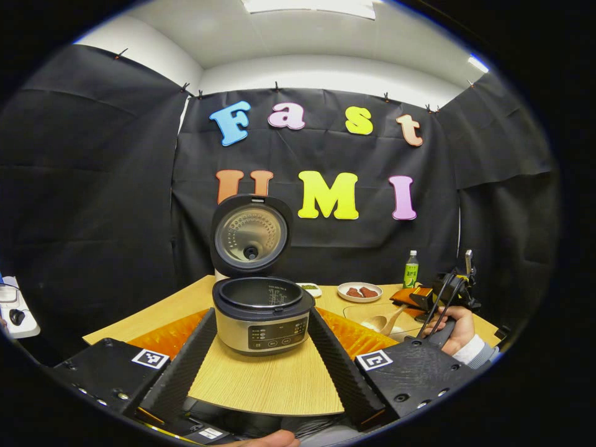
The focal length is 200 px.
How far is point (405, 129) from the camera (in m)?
0.875
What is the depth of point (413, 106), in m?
0.827
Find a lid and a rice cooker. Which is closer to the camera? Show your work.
Lid: pixel (251, 234), depth ≈ 51.2 cm
Rice cooker: pixel (262, 314), depth ≈ 32.1 cm
Compare the depths: 32.1 < 51.2
Answer: rice cooker
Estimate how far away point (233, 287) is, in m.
0.460
